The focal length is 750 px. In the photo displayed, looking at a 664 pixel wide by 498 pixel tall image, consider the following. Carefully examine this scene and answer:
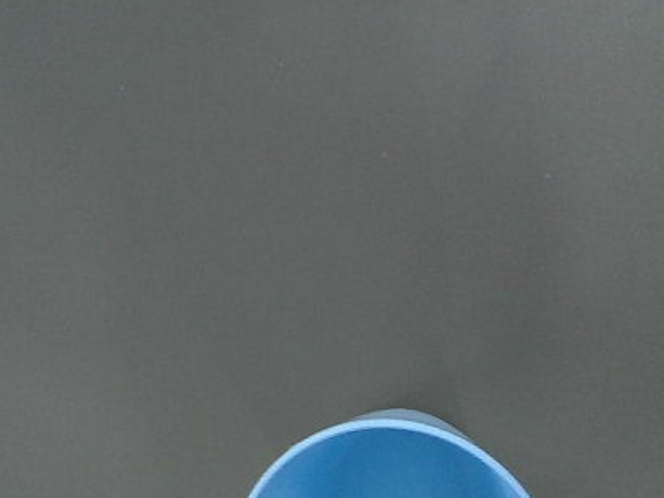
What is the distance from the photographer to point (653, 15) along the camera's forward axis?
0.836 ft

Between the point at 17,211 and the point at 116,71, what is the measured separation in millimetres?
64

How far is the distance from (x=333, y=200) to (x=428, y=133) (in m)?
0.040

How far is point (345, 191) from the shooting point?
0.264 metres

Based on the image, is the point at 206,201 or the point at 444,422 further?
the point at 206,201

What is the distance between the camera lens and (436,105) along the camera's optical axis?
26.2 cm

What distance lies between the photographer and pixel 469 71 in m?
0.261

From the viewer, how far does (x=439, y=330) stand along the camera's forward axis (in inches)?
10.12

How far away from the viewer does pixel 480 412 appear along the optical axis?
0.254 metres

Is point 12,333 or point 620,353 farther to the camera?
point 12,333

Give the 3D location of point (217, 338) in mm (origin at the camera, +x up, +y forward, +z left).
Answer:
(-32, 266, 40)

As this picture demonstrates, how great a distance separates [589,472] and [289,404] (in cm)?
10.2

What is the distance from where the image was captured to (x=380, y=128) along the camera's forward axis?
0.264m

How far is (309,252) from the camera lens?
0.264 m

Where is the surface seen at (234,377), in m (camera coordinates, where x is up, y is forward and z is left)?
(-0.045, 0.265, 0.034)

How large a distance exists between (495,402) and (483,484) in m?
0.027

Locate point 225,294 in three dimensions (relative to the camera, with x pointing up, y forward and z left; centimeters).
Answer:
(-1.6, 26.7, 3.8)

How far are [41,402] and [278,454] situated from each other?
89 mm

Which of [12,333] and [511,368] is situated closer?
[511,368]

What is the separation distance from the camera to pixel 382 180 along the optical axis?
263mm
